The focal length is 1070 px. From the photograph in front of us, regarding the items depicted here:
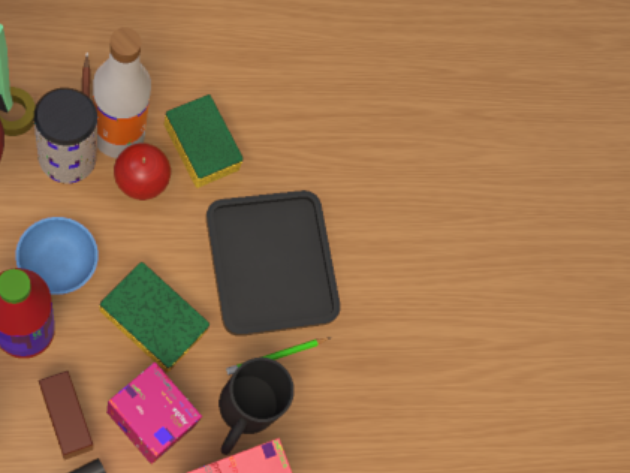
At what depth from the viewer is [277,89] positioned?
1.31 m

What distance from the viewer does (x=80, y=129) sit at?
1120 millimetres

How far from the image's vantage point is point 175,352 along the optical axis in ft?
3.80

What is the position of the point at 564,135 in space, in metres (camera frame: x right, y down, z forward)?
(0.317, -0.128, 1.377)

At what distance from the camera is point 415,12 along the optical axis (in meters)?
1.39

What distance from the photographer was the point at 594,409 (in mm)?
1273

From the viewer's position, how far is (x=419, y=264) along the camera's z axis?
128.4cm

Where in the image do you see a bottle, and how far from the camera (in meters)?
(121, 95), 1.102 meters

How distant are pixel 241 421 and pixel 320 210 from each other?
289 millimetres

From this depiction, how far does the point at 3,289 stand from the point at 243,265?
0.33 m

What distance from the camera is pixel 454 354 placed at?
125.8cm

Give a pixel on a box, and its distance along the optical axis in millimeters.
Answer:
(153,413), 1084 millimeters

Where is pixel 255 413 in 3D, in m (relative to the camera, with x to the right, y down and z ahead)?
(-0.066, 0.197, 1.186)

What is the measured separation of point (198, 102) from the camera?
1249 millimetres
